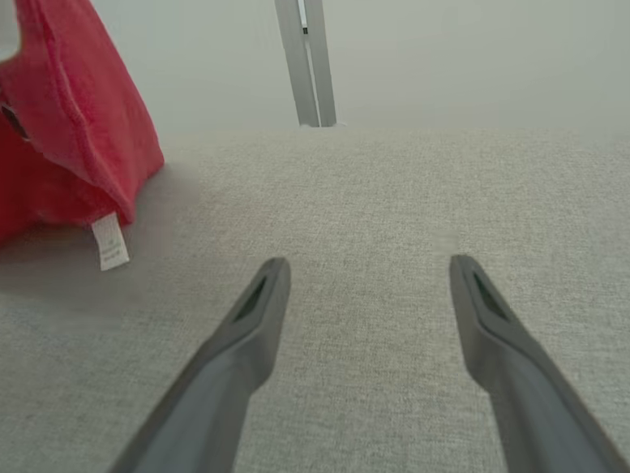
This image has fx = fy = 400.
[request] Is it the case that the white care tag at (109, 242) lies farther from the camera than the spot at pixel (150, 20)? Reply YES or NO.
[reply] NO.
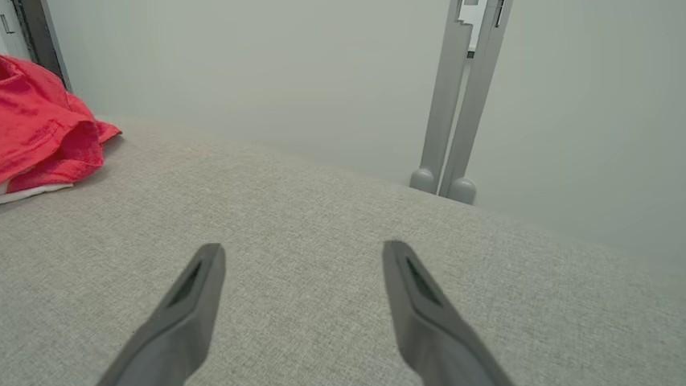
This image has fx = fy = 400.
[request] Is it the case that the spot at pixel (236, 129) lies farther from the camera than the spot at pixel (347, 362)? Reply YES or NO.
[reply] YES.
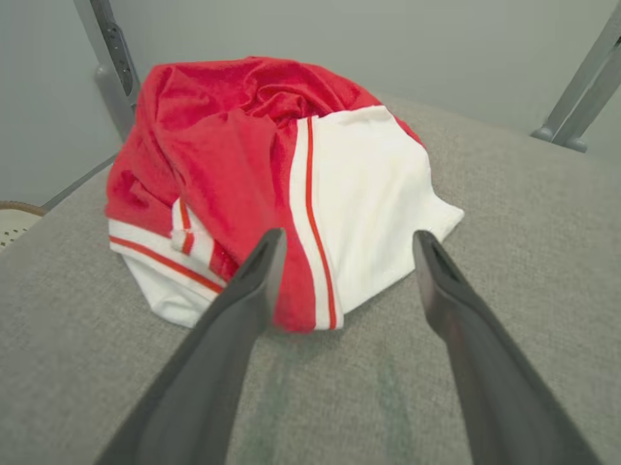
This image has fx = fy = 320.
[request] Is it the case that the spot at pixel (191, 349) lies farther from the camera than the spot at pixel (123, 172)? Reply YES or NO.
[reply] NO.
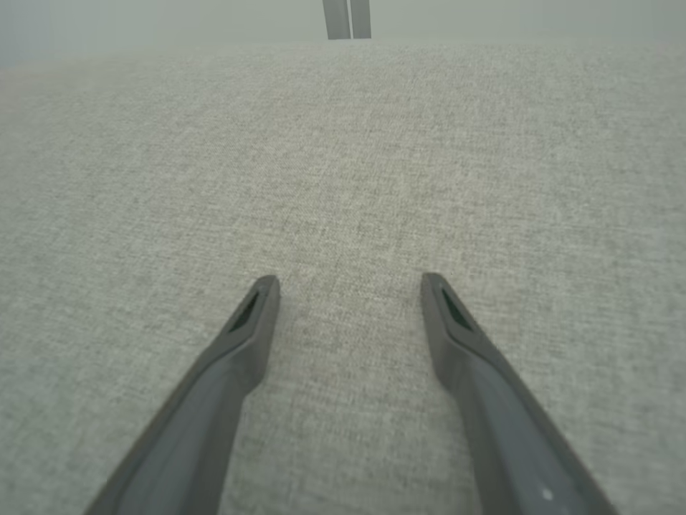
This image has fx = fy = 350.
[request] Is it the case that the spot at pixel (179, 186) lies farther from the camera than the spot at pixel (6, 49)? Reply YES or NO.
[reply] NO.
